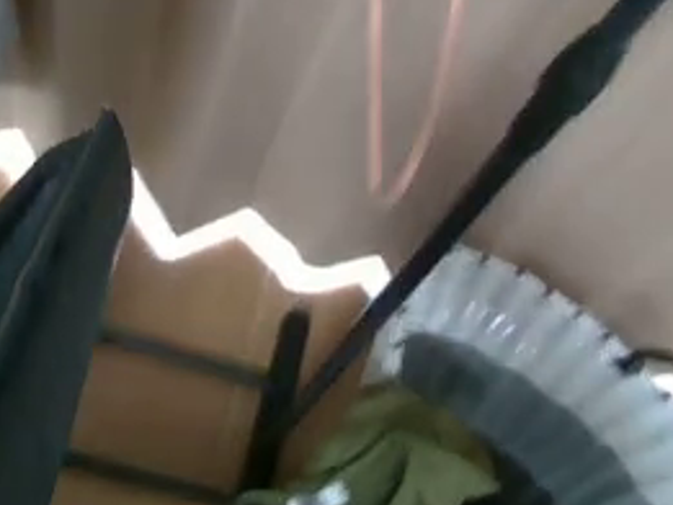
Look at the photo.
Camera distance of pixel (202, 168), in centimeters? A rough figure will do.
~111 centimeters
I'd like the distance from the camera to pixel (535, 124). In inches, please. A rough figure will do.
~20 inches
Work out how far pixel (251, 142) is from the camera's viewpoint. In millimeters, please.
~1034 millimeters
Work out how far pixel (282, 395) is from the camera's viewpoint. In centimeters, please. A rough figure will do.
~114 centimeters
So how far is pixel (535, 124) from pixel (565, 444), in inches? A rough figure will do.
~20 inches
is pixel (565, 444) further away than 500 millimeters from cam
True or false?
True
